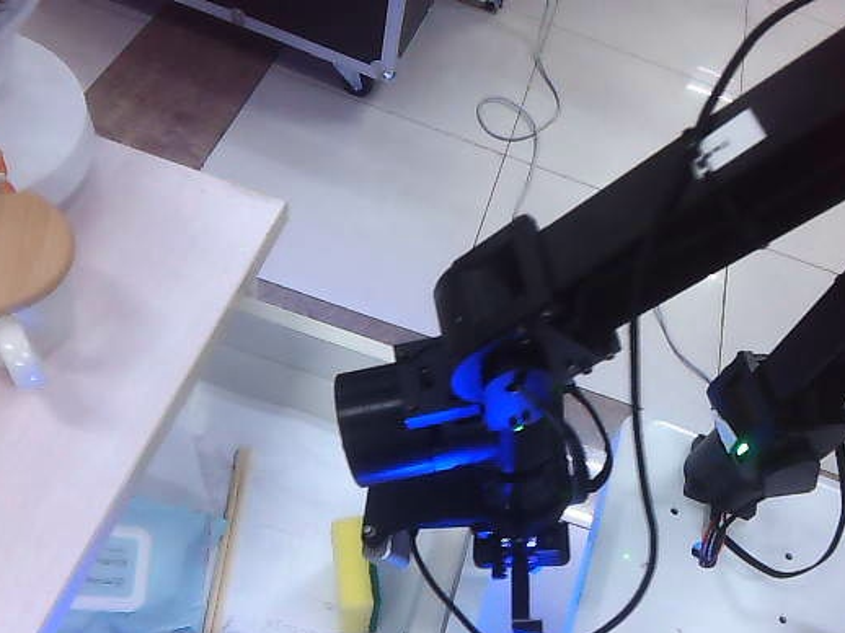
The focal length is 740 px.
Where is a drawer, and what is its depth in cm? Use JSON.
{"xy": [281, 537], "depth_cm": 65.0}
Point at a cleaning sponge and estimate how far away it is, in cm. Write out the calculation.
Position in the image: (349, 575)
Edges: (336, 578), (375, 575)
Size in pixels = sqrt((375 - 336)**2 + (578 - 575)**2) = 39 px
True size ~ 2.8 cm
Distance from the camera = focal length * true size / size in pixels = 740 * 2.8 / 39 = 53.1 cm
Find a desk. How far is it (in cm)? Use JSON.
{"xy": [98, 424], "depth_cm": 49.5}
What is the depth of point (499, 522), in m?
0.435
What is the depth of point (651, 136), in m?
2.027
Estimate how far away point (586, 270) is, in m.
0.282
